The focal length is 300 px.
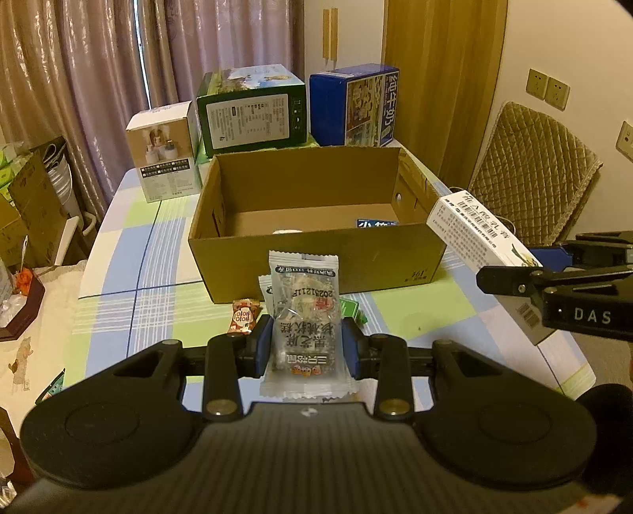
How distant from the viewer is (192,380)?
1.071ft

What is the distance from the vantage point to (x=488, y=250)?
0.173 meters

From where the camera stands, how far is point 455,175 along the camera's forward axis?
3.521 feet

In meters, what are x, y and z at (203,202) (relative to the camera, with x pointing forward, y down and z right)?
(0.386, -0.067, -0.146)

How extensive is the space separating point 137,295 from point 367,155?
46.5cm

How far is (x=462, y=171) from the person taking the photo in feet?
3.502

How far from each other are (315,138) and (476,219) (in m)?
0.527

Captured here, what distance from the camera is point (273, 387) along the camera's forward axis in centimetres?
13.7

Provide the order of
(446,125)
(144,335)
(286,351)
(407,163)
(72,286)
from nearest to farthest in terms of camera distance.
(286,351)
(144,335)
(407,163)
(72,286)
(446,125)

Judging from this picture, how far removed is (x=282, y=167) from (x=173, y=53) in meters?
1.214

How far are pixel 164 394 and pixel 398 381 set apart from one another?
61 mm

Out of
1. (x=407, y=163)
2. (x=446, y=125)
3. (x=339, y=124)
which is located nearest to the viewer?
(x=407, y=163)

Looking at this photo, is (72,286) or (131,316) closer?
(131,316)

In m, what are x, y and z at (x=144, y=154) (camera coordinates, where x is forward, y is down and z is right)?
(0.518, -0.200, -0.337)

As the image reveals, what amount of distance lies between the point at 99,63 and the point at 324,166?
143.2cm

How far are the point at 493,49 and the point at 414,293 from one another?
959 mm

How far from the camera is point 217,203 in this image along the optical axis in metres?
0.459

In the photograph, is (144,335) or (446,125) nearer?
(144,335)

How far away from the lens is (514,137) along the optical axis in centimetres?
76.5

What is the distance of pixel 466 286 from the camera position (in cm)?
43.7

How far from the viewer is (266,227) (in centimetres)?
53.5

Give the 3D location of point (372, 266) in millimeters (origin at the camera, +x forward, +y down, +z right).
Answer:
(391, 21, 85)
